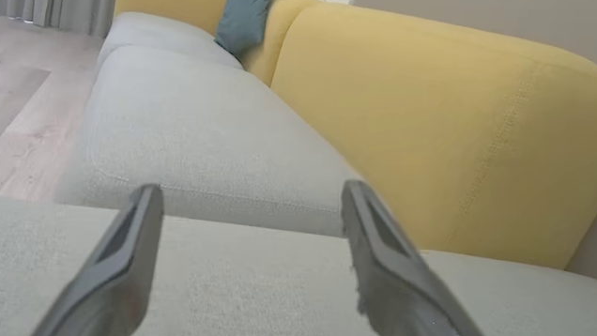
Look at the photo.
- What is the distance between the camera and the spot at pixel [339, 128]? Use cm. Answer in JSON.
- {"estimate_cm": 119.0}
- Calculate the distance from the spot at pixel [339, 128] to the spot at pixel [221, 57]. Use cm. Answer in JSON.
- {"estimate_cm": 85.6}
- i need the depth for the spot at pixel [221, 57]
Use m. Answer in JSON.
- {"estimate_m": 1.849}
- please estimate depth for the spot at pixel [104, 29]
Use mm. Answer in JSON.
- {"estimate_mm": 3466}
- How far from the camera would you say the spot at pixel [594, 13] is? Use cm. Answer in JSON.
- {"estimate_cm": 98.5}
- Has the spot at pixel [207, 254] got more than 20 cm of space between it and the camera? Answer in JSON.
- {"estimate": true}
